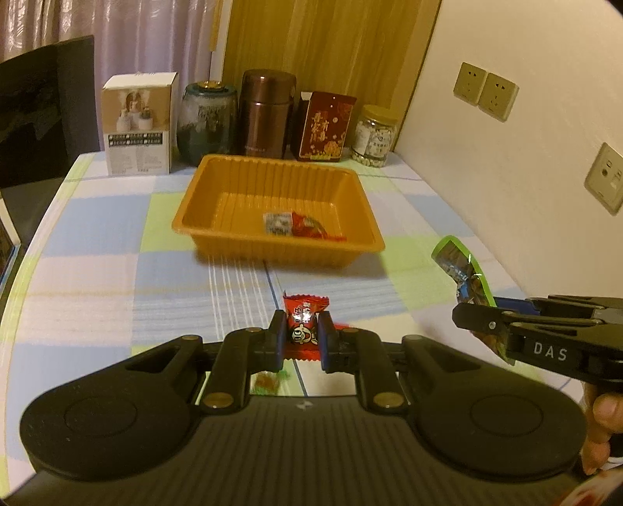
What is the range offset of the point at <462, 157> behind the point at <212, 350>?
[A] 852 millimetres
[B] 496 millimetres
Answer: [B] 496 millimetres
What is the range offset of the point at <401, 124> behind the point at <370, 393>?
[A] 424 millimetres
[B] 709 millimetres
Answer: [B] 709 millimetres
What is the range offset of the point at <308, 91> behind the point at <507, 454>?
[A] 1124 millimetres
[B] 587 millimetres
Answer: [B] 587 millimetres
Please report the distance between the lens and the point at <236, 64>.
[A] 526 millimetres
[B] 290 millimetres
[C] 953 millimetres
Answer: [A] 526 millimetres
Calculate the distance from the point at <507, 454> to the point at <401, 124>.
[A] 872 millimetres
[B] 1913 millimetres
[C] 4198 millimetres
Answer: [A] 872 millimetres
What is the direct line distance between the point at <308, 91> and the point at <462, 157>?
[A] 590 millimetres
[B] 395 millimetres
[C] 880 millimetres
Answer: [B] 395 millimetres
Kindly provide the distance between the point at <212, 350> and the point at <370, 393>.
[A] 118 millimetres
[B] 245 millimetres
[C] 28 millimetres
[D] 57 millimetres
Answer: [D] 57 millimetres
